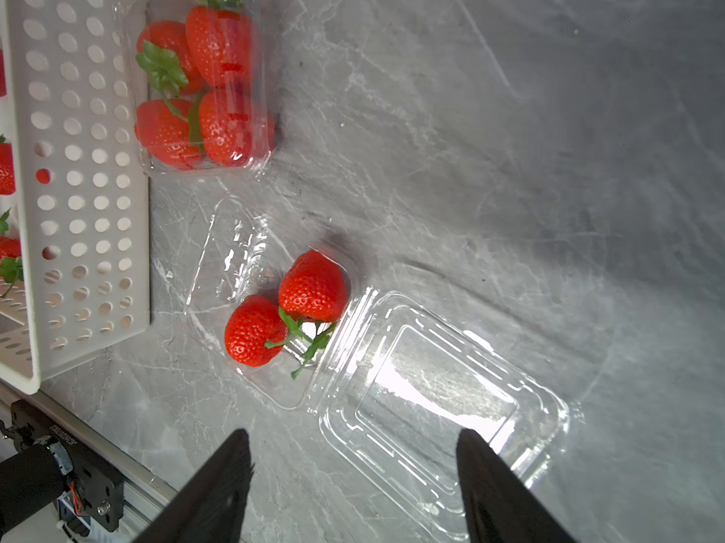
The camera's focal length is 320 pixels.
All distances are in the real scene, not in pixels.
> Straight-line distance, the point at (472, 267) to the point at (434, 141)? Round it. Use a full sentence.
A string stretched from the point at (472, 267) to the point at (434, 141) would measure 7 centimeters.
> Depth reading at the point at (434, 141)? Round it. Use a full sentence.
From the lens, the point at (434, 141) is about 17 centimeters away.
> I'd like the distance from the camera to the open container @ (231, 256). Round it. Use a full sentence.
The distance between the lens and the open container @ (231, 256) is 23 centimeters.
> what is the distance from camera to the point at (464, 381) minus the distance to the point at (674, 118)
Round it. Use a full sentence.
The point at (464, 381) sits deeper in the scene than the point at (674, 118), by 5 centimeters.
> So how far away from us is the point at (492, 360) in this picture? Round it. Use a full sentence.
Relative to the camera, the point at (492, 360) sits at a depth of 17 centimeters.
